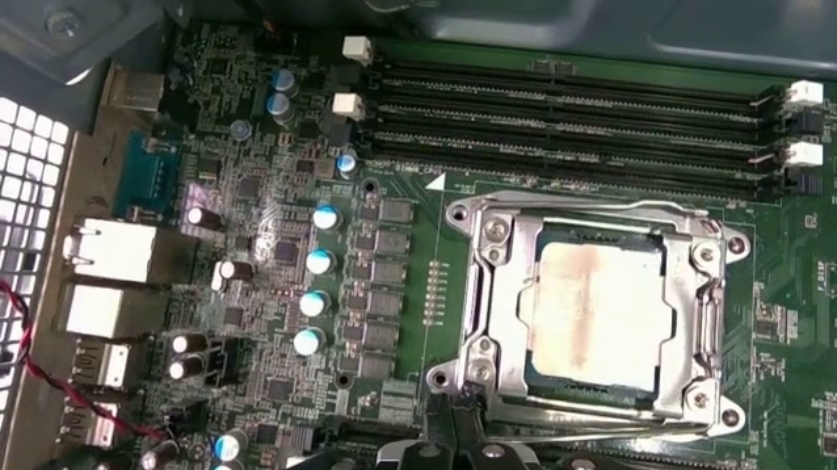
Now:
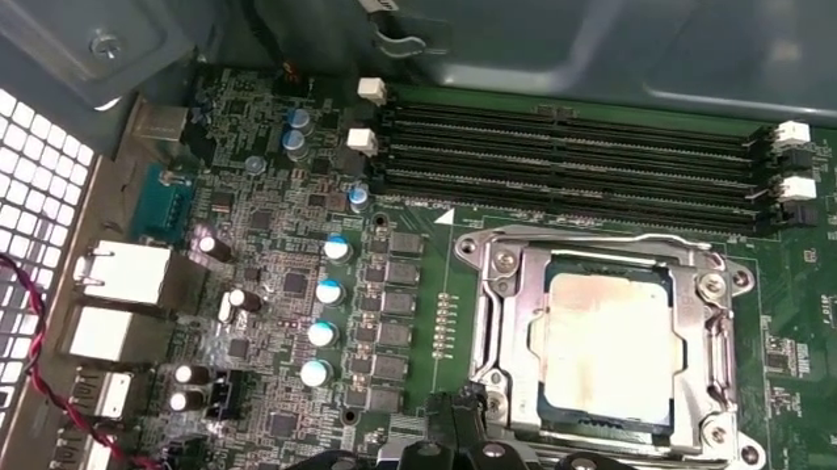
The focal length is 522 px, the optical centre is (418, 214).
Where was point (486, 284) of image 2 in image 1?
[476, 253]
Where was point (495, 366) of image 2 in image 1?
[484, 334]
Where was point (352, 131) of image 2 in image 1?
[337, 96]
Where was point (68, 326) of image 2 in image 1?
[62, 304]
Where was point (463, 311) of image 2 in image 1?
[454, 279]
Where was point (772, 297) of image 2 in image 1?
[767, 264]
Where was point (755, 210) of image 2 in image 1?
[757, 174]
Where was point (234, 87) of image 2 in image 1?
[214, 44]
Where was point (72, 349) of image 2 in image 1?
[68, 327]
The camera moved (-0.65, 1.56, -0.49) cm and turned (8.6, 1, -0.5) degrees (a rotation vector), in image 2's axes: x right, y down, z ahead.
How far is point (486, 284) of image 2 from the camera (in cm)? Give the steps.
Same point in image 1: (476, 253)
Lens distortion: small
Corrected for the turn = (476, 253) rotated by (-8.6, -1, 0.5) degrees = (467, 334)
Parallax in y = 334 - 284 = 50 px
Pixels from centre = 334 - 214 = 120 px
Depth = (focal length · move down - pixels from centre · move ahead) / parallax = (522 · 1.56 - 120 · (-0.49)) / 50 = (814.32 - (-58.8)) / 50 = 873.12 / 50 = 17.5 cm
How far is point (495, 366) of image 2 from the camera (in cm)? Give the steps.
Same point in image 1: (484, 334)
Lens distortion: small
Corrected for the turn = (484, 334) rotated by (-8.6, -1, 0.5) degrees = (476, 420)
Parallax in y = 420 - 366 = 54 px
Pixels from centre = 420 - 214 = 206 px
Depth = (focal length · move down - pixels from centre · move ahead) / parallax = (522 · 1.56 - 206 · (-0.49)) / 54 = (814.32 - (-100.94)) / 54 = 915.26 / 54 = 16.9 cm
